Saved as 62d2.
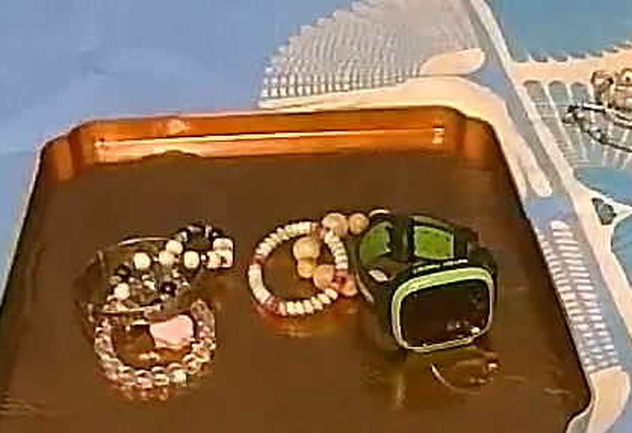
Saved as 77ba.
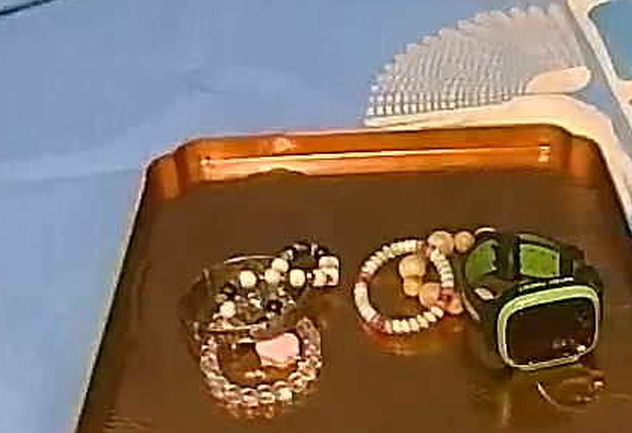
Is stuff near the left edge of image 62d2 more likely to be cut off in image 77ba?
No
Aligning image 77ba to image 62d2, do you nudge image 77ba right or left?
Left
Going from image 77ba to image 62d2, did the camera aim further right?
Yes
